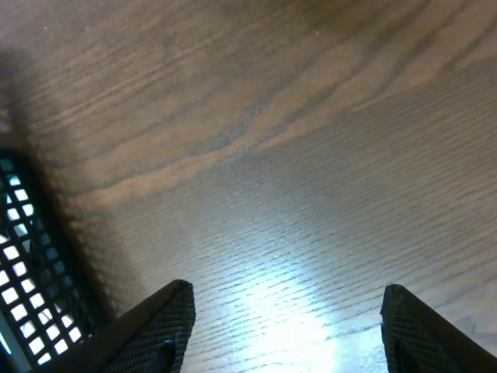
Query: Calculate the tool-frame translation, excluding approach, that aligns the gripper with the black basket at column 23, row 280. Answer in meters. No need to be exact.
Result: It's 0.18 meters left and 0.08 meters down.
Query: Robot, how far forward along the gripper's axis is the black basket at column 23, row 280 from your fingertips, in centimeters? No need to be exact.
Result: The black basket at column 23, row 280 is 10 centimeters ahead.
